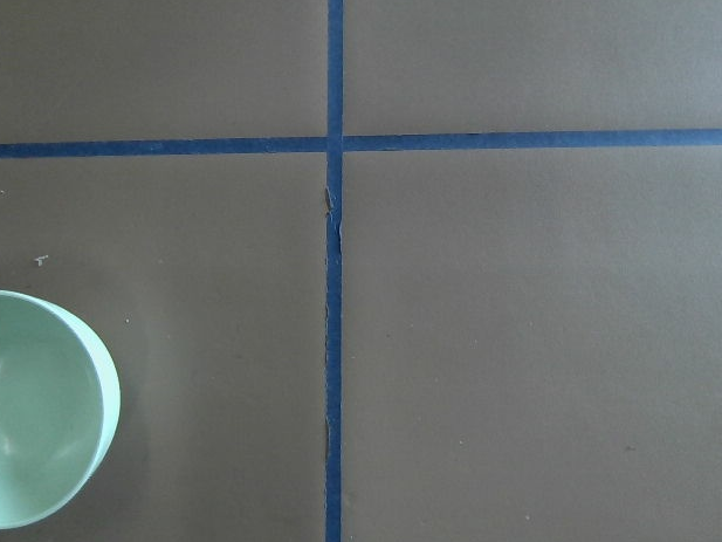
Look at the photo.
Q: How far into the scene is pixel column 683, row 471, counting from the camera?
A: I'd estimate 0.336m.
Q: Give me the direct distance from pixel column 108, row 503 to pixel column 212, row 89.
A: ~0.284m
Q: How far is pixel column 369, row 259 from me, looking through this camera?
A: Depth: 0.351m.
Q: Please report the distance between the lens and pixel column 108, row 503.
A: 0.359m.
